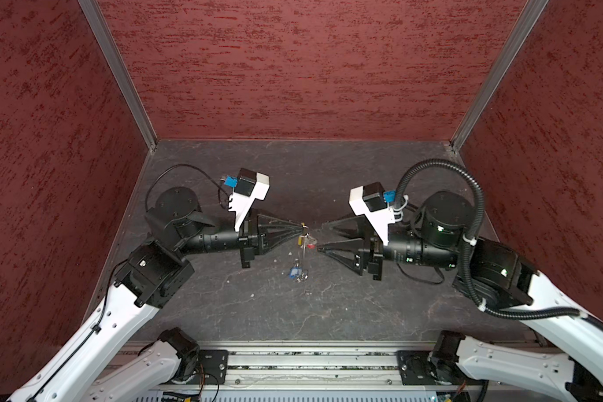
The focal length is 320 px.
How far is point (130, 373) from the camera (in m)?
0.550
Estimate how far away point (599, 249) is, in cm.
69.8
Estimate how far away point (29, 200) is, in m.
0.686
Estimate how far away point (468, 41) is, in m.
0.958
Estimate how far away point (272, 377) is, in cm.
74.6
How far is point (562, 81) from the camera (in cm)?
79.6
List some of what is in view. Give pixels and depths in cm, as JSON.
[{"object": "aluminium mounting rail", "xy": [253, 368], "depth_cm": 76.7}]
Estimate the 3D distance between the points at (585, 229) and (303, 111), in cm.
84.1
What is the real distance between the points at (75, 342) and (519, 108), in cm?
117.6
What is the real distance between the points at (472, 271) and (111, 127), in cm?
102.4
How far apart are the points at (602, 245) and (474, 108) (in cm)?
58.0
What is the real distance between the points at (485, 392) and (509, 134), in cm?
71.3
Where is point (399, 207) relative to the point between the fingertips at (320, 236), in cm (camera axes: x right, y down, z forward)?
10.3, -5.9, -8.5
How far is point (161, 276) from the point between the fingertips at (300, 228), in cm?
22.1
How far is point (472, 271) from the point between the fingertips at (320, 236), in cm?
22.3
